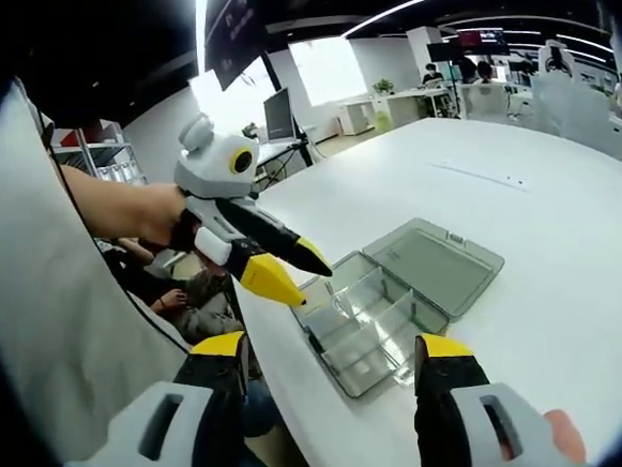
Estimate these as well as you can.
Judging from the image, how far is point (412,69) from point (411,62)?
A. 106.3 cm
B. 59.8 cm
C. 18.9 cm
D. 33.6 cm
C
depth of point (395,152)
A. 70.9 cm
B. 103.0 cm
A
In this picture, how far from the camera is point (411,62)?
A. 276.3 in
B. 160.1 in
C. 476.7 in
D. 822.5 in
B
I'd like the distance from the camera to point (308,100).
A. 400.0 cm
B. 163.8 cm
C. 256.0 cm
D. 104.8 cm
A
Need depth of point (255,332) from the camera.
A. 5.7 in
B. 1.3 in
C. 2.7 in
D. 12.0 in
D
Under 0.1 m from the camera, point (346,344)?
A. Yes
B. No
B
